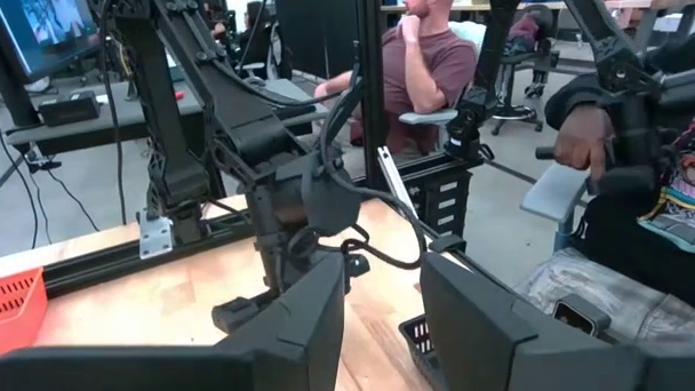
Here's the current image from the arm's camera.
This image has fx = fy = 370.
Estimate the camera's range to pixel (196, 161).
I'd estimate 575 mm.
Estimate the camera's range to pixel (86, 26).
I'd estimate 1171 mm.
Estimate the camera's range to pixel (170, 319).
I'd estimate 493 mm.
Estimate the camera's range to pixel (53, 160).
I'd estimate 943 mm.
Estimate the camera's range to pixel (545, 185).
I'd estimate 869 mm.
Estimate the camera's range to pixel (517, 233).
I'd estimate 2036 mm.
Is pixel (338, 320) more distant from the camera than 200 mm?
No
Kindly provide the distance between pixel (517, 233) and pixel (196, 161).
About 1890 mm.
